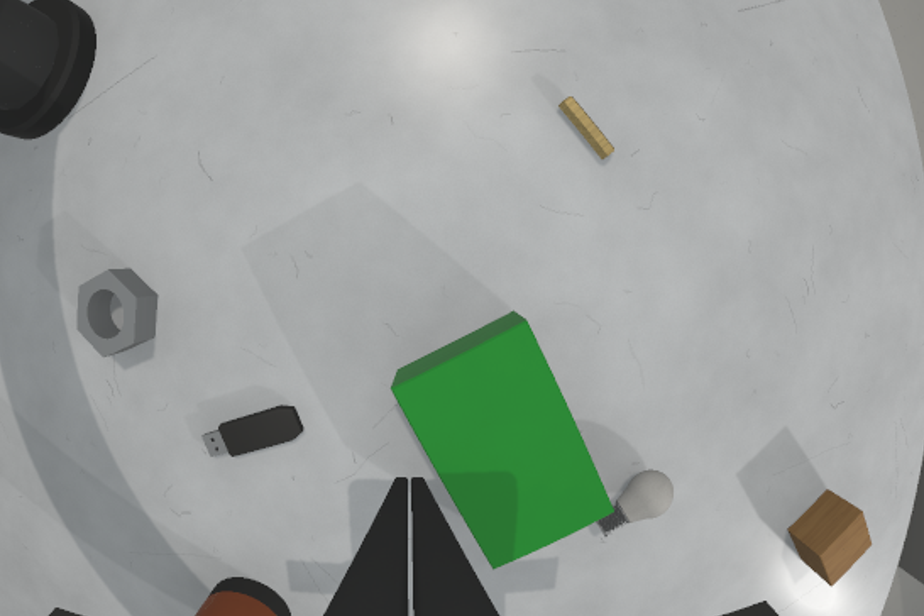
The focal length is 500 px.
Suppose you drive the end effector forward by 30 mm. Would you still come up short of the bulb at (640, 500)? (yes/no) Yes
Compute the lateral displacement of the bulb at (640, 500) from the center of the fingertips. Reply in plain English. Probably 109 mm right.
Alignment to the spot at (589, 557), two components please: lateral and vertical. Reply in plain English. Approximately 96 mm right and 95 mm down.
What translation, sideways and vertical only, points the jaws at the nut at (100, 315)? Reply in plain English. Needs 161 mm left and 34 mm up to point at the nut at (100, 315).
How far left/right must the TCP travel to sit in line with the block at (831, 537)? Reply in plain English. About 240 mm right, I think.
